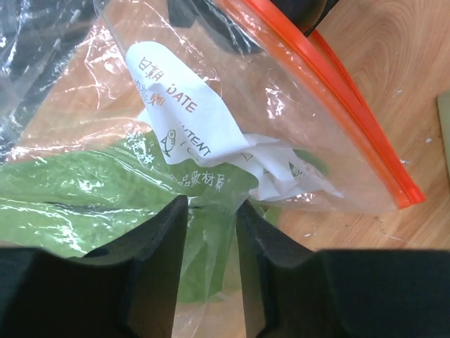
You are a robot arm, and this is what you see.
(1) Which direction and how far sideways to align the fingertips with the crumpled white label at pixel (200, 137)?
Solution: 0.2 centimeters left
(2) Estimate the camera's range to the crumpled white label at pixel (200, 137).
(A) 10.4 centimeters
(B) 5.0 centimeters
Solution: A
